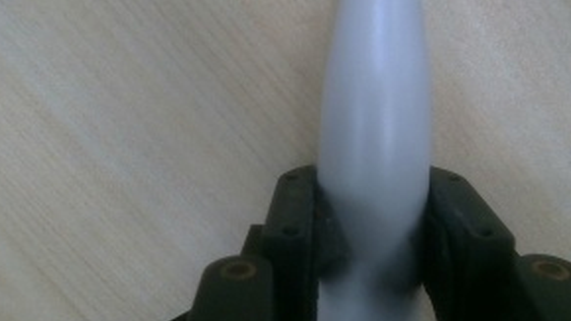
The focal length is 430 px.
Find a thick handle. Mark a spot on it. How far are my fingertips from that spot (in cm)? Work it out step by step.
Where the fingertips would meet: pixel (361, 196), depth ~ 11.2 cm
Thick handle: pixel (375, 113), depth ~ 8.0 cm
Ahead = object depth - fingertip depth = 8.0 - 11.2 = -3.2 cm
Right of the fingertips ~ 0.0 cm
Down from the fingertips ~ -1.7 cm
Distance = sqrt(ahead**2 + right**2 + down**2) = sqrt((-3.2)**2 + 0.0**2 + (-1.7)**2) = 3.6 cm
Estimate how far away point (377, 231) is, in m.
0.083
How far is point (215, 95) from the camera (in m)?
0.108
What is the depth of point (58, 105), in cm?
11.1
